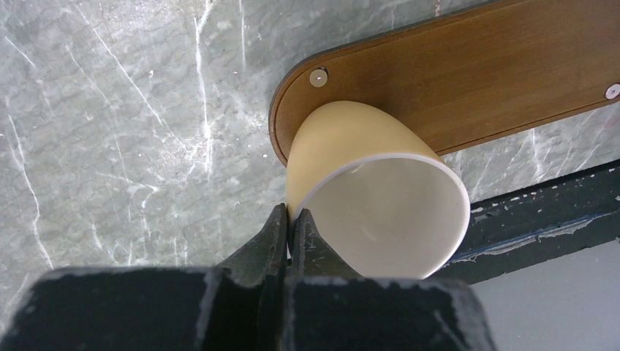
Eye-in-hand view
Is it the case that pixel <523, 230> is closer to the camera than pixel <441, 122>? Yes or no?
no
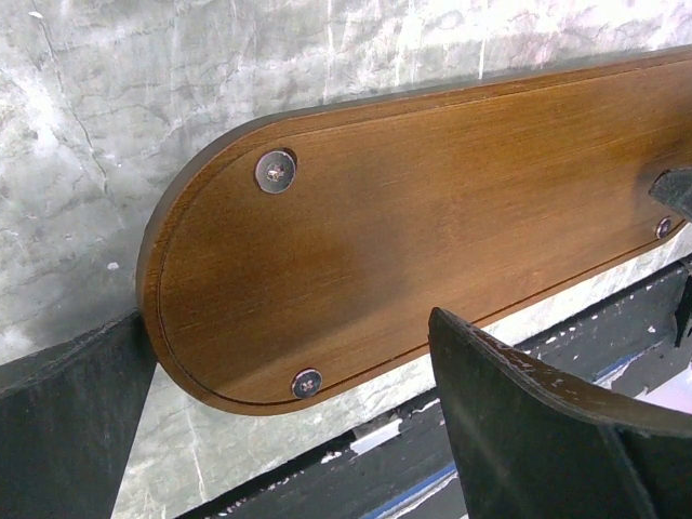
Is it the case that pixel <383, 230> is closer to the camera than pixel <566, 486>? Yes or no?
no
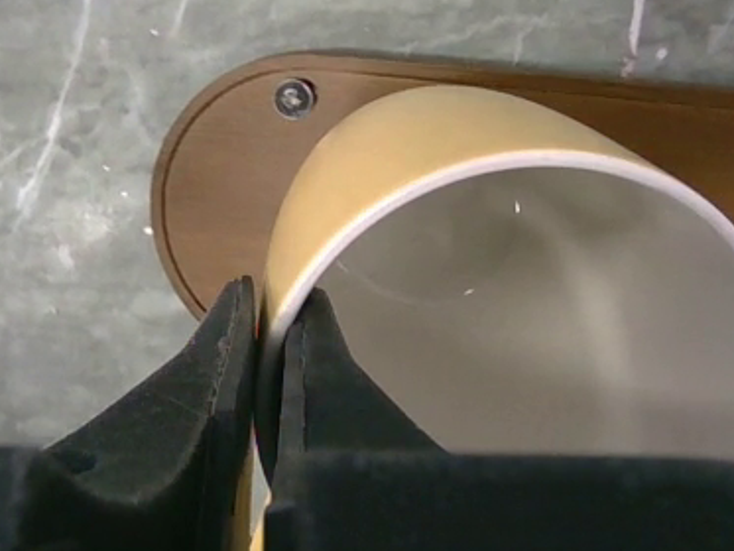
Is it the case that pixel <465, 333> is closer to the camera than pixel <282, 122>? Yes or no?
yes
